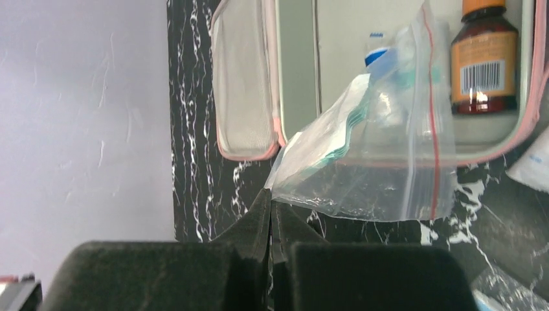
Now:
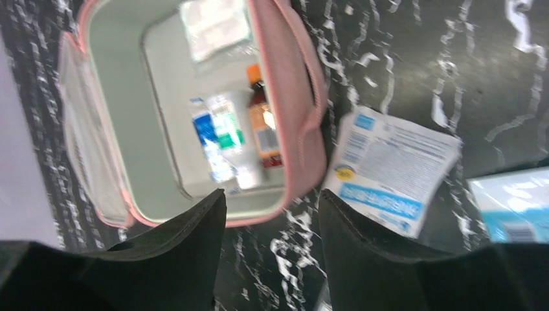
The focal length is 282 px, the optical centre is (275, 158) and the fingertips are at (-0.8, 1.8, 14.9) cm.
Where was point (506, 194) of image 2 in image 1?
out of view
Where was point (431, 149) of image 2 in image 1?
out of view
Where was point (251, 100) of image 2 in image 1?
[459, 34]
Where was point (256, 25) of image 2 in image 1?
out of view
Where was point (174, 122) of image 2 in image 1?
[330, 62]
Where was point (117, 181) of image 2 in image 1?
[270, 109]
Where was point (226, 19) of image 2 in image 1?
out of view
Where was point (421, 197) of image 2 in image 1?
out of view
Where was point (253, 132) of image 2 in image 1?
[452, 71]
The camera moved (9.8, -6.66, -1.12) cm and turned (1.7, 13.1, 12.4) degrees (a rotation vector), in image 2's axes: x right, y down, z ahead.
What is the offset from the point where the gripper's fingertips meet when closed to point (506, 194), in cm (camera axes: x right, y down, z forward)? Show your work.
Same point in image 1: out of view, so can't triangulate
Depth by eye ~ 21.8 cm
Right of the camera ~ 18.2 cm
Down from the camera ~ 2.8 cm
Offset = (right, down, depth) - fingertips = (18.2, 2.8, 21.8) - (-0.8, 1.8, 14.9) = (19.0, 1.0, 6.9) cm
Between the fingers? no
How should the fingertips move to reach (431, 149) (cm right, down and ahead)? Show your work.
Same point in image 1: out of view, so can't triangulate
Depth by eye ~ 23.3 cm
Right of the camera ~ 13.1 cm
Down from the camera ~ -0.7 cm
Offset = (right, down, depth) - fingertips = (13.1, -0.7, 23.3) - (-0.8, 1.8, 14.9) = (13.9, -2.5, 8.4) cm
Between the fingers? no
